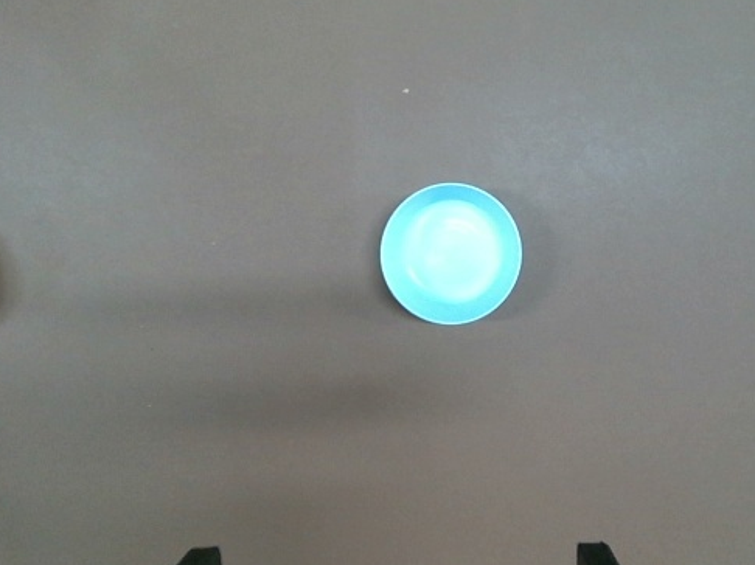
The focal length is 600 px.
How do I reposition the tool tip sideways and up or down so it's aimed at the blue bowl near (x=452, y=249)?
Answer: Right: 26 millimeters; up: 94 millimeters.
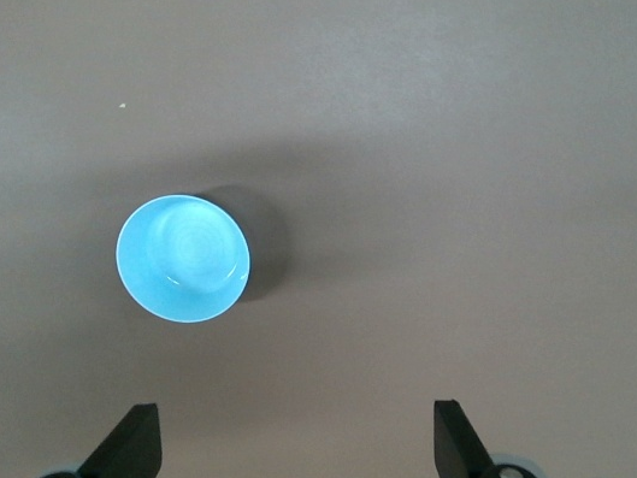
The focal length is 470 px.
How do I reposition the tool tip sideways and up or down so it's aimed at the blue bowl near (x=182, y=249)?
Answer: Left: 130 millimeters; up: 16 millimeters.
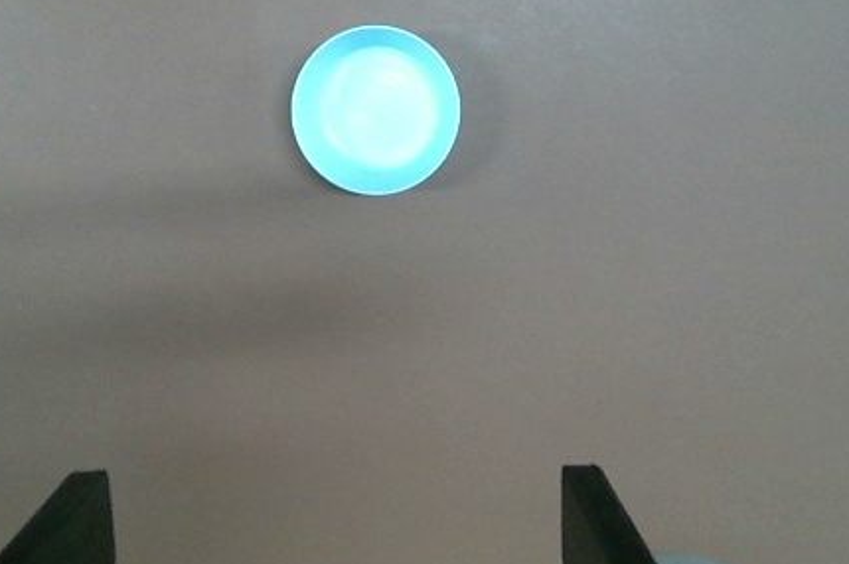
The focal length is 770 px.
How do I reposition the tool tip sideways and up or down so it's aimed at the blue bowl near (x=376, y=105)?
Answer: Right: 6 millimeters; up: 84 millimeters.
